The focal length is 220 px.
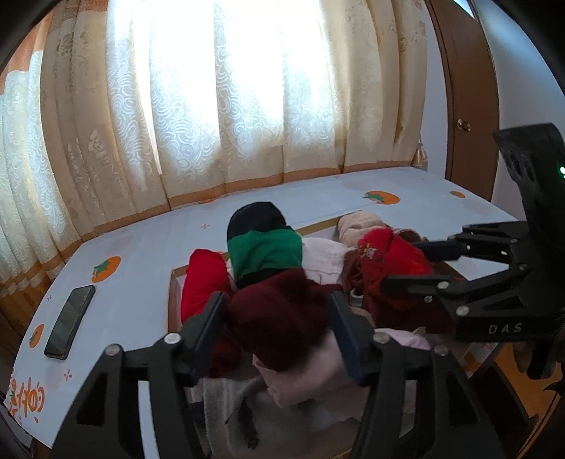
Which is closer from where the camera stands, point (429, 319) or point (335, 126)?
point (429, 319)

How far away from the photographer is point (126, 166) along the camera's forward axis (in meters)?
0.41

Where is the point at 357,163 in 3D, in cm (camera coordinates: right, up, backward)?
(24.7, 24.0, -60.8)

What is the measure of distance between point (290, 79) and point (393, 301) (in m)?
0.53

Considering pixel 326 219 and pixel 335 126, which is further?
pixel 335 126

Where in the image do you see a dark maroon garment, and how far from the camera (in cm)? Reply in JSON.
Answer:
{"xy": [279, 318], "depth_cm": 10.9}

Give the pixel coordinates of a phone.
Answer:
(69, 321)

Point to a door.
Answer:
[466, 106]

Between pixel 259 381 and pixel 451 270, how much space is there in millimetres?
235

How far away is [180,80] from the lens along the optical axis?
344 millimetres

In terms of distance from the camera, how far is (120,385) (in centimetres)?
4.6

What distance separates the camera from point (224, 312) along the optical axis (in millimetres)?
111

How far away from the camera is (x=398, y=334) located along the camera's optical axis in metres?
0.11

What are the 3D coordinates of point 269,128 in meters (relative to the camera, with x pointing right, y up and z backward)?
(-0.019, 0.281, -0.491)

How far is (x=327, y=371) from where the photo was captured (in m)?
0.10

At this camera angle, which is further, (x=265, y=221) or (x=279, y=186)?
(x=279, y=186)

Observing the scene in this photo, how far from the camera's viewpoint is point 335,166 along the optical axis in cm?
60.1

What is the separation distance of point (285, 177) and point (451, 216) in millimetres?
438

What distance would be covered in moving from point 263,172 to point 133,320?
1.524ft

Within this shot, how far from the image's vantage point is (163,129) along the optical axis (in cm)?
39.7
